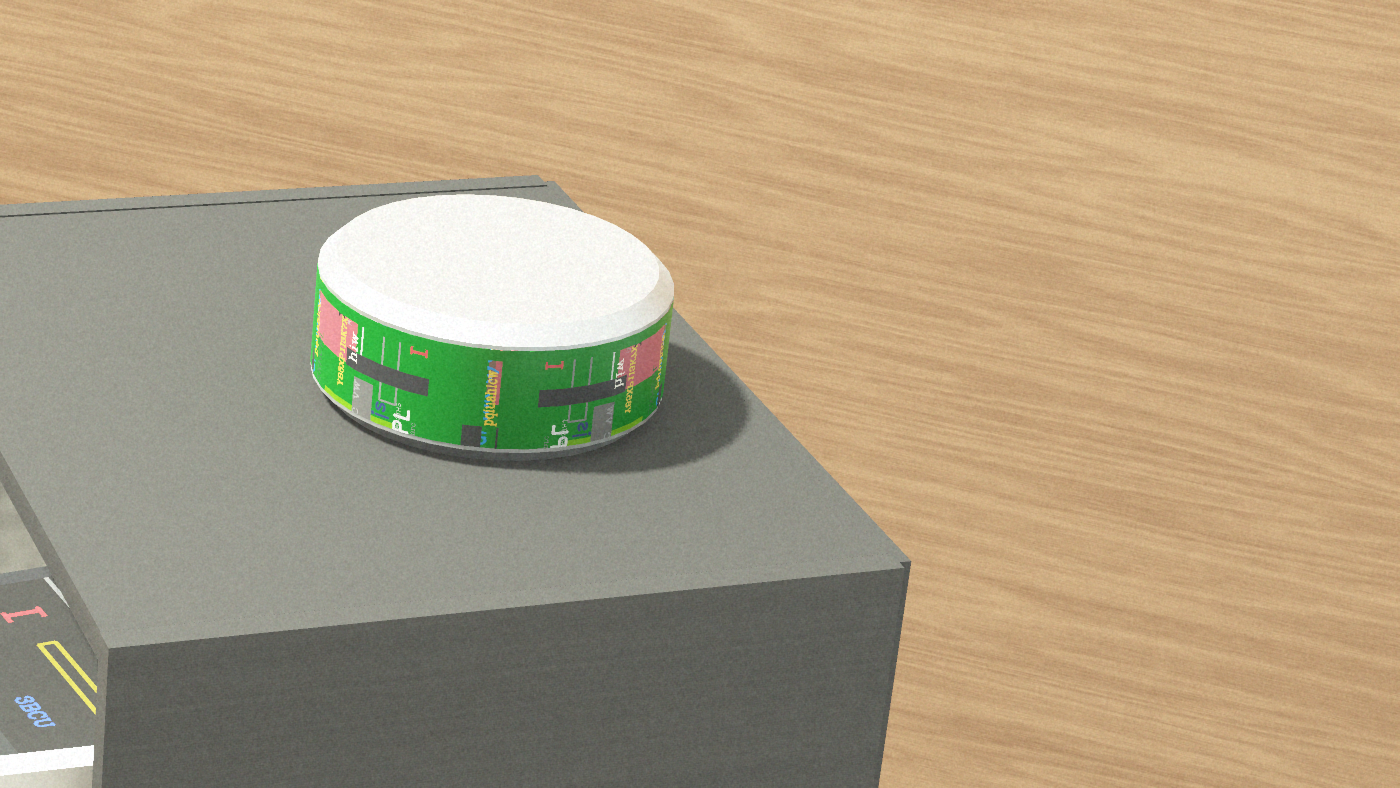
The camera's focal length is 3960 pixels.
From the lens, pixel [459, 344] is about 90.4 cm away.
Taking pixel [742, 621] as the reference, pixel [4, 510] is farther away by 15.9 cm.
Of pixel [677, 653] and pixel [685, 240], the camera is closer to pixel [677, 653].
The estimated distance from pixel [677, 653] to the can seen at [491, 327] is 8.9 cm.
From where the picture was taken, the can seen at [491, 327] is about 90.5 cm away.
